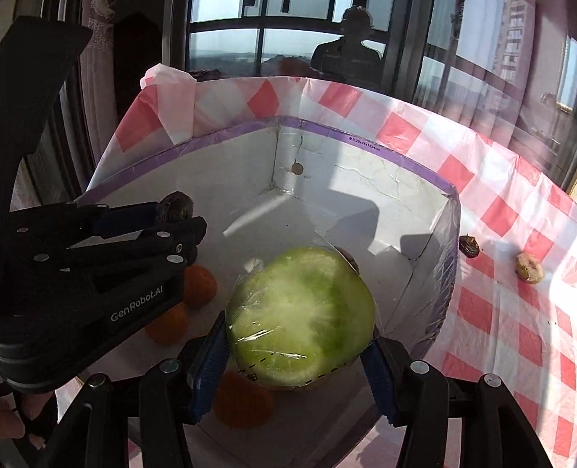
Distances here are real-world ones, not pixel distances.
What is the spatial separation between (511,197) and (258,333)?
439mm

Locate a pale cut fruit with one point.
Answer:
[529,267]

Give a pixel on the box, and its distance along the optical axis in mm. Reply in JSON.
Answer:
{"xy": [377, 150], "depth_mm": 281}

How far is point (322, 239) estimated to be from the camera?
1.049ft

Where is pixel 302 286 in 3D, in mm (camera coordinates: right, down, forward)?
(6, 20, 99)

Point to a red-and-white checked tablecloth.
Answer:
(545, 309)

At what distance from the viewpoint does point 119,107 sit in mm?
876

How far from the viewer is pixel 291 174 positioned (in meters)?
0.368

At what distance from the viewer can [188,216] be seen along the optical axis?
0.531ft

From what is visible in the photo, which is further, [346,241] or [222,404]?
[346,241]

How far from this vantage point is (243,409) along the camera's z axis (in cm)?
13.7

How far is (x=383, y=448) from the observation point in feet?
0.462

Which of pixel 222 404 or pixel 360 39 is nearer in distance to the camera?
pixel 222 404

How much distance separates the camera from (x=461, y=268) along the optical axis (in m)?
0.307

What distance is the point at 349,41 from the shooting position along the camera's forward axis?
1.385 ft

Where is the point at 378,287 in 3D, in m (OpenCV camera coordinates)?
(0.098, 0.058, 0.269)

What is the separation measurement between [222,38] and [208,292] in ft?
1.999

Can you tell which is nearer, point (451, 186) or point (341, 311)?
point (341, 311)

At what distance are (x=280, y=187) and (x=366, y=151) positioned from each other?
14.5 centimetres

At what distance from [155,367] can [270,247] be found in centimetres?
23.3

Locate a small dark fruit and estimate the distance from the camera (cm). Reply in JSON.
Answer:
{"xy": [469, 246], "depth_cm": 32.0}
